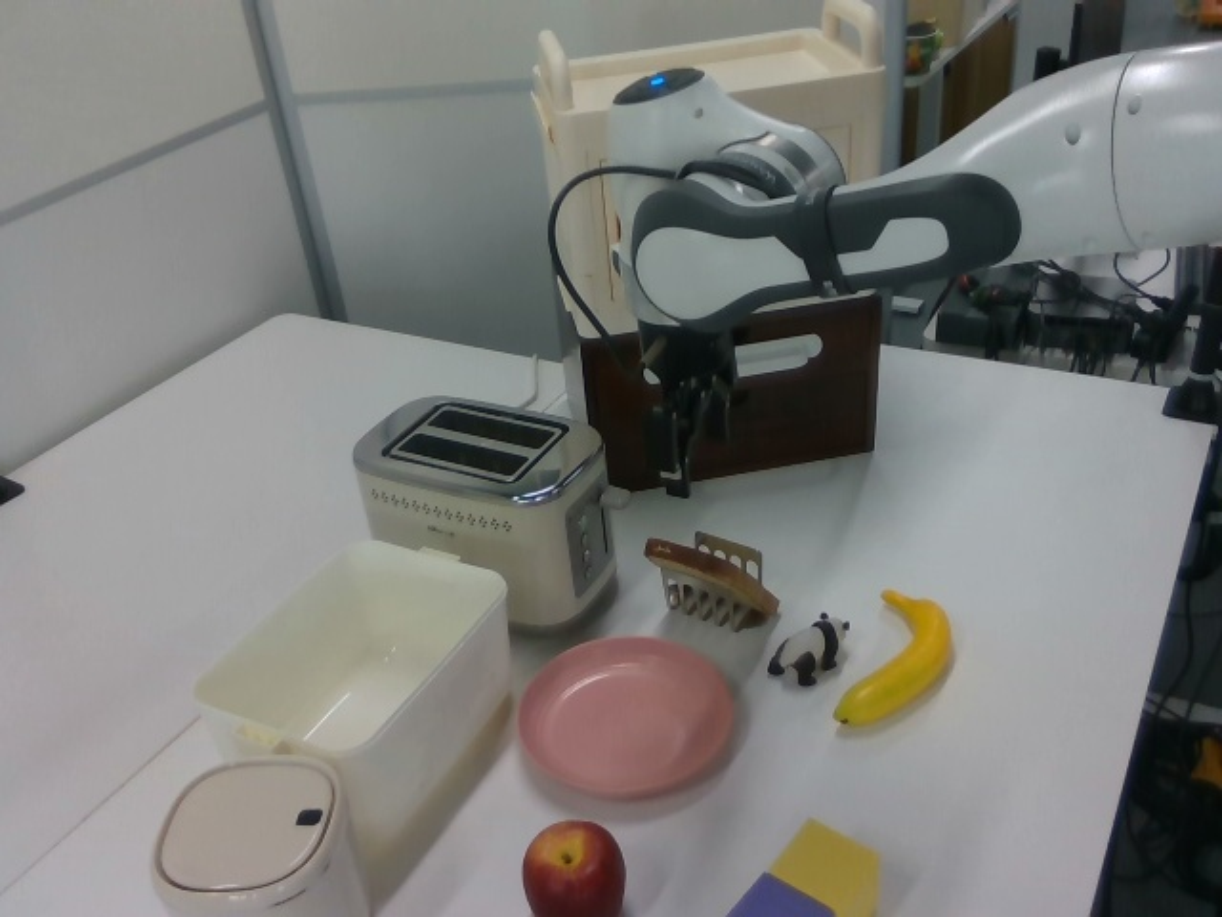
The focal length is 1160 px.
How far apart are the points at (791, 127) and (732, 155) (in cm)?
6.1
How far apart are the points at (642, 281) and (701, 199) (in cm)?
7.1
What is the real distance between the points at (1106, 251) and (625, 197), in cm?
34.3
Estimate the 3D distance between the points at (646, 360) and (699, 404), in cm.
5.8
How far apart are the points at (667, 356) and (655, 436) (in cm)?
6.6
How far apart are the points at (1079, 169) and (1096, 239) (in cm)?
4.6
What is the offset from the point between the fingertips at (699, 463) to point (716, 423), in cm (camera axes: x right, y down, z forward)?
1.7, -3.7, 2.1
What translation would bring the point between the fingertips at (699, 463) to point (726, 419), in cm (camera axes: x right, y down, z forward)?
2.5, -4.0, 1.4
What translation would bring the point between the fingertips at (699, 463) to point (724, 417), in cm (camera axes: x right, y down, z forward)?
2.4, -4.2, 1.3
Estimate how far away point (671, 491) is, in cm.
100.4
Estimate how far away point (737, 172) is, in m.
0.772
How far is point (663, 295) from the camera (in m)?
0.773
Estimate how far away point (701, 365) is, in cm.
94.3
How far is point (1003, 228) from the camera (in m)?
0.655
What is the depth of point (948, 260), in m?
0.675
